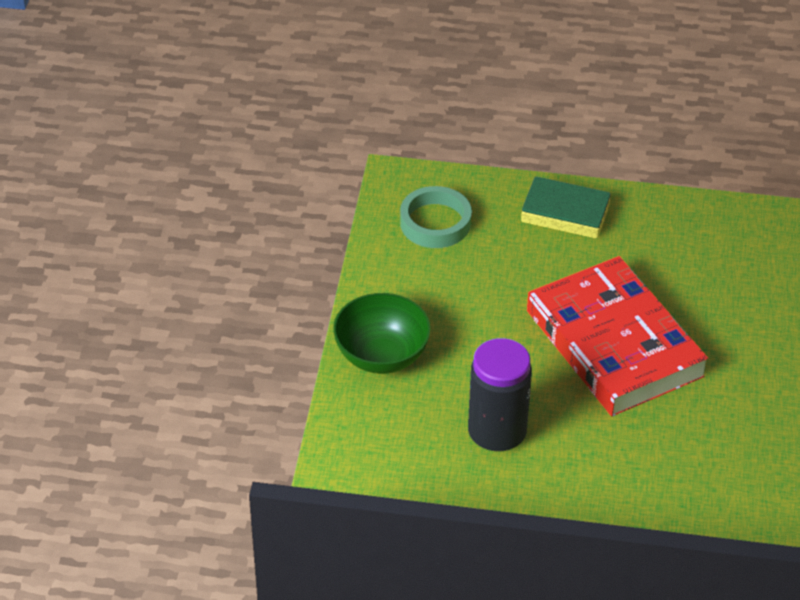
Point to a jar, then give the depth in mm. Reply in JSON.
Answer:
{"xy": [499, 394], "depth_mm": 2259}

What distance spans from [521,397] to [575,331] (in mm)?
191

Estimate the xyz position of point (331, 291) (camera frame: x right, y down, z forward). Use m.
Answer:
(-0.131, -0.016, 3.656)

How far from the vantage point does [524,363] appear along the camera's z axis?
226.1cm

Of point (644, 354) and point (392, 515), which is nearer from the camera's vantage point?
point (392, 515)

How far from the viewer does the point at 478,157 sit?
154.31 inches

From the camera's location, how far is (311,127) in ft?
13.054

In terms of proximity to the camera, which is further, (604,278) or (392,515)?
(604,278)

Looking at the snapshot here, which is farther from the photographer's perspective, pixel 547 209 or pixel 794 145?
pixel 794 145

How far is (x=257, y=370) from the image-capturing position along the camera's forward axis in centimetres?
351.7

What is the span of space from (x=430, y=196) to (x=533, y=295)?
0.804 ft

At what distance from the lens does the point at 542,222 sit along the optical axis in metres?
2.607

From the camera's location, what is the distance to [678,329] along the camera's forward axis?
243.7 cm

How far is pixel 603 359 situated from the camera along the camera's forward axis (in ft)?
7.877

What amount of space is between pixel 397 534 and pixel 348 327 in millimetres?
443

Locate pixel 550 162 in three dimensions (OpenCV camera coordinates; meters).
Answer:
(0.307, -0.281, 3.911)

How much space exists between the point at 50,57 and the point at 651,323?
207.2 cm

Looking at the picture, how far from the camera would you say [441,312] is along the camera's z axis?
2503mm
